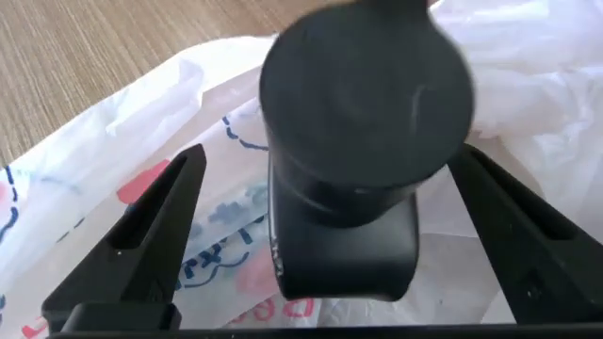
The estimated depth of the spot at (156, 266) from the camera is 0.08 m.
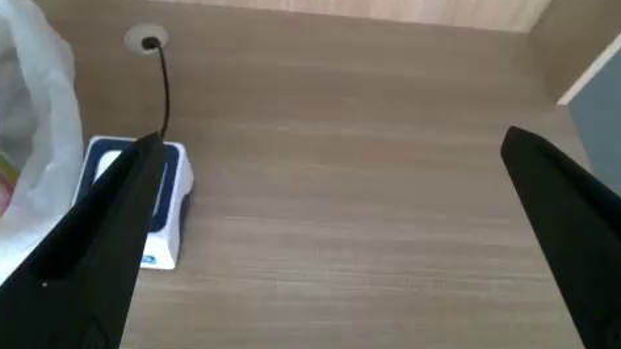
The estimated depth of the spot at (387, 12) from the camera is 0.63 m.
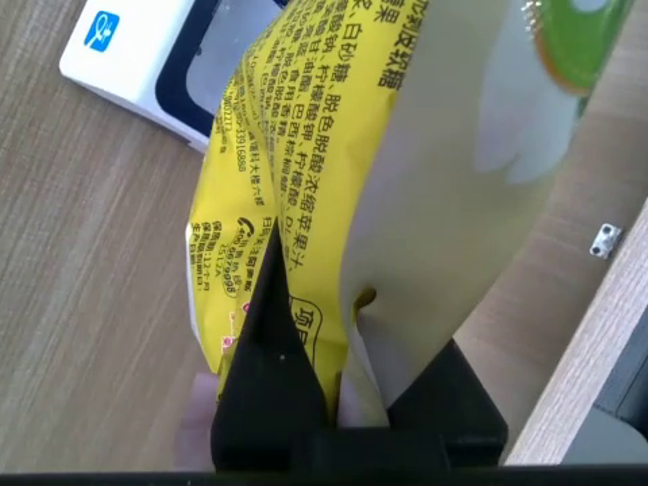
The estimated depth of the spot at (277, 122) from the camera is 0.07 m.
